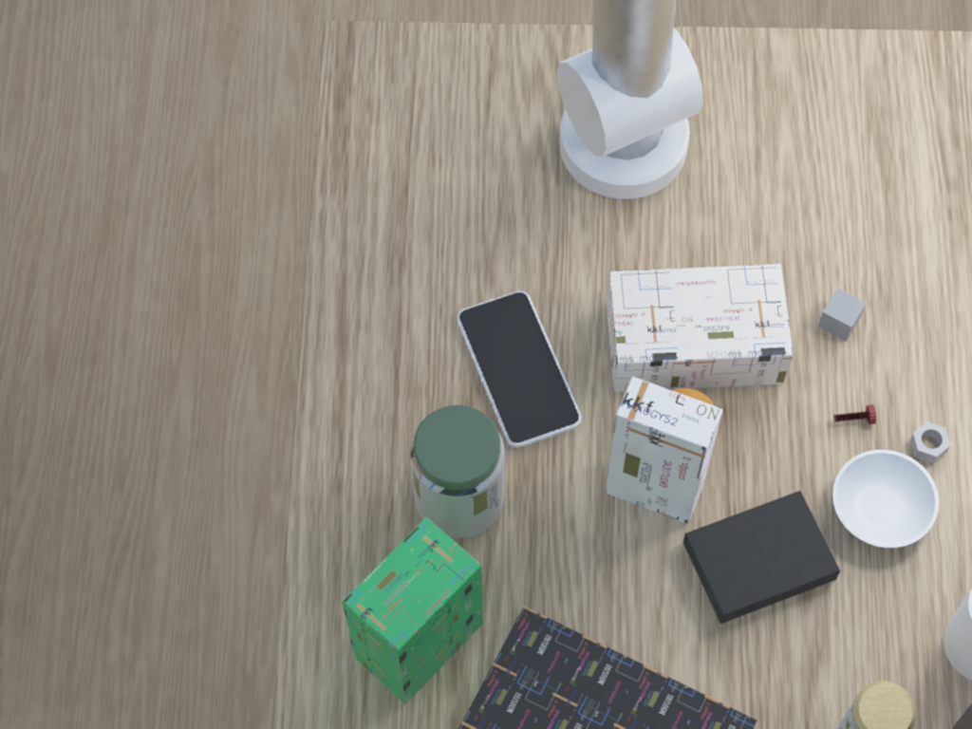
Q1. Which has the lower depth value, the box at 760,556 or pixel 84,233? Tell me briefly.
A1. The box at 760,556, by the look of it.

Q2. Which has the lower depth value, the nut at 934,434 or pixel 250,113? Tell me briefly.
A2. The nut at 934,434, by the look of it.

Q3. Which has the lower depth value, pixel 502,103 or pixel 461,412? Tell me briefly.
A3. Pixel 461,412, by the look of it.

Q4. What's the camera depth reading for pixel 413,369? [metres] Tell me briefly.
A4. Pixel 413,369 sits about 1.91 meters away.

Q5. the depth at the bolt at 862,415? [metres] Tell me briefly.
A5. Its depth is about 1.87 meters.

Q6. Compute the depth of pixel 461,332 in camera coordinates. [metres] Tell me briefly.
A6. 1.93 meters, roughly.

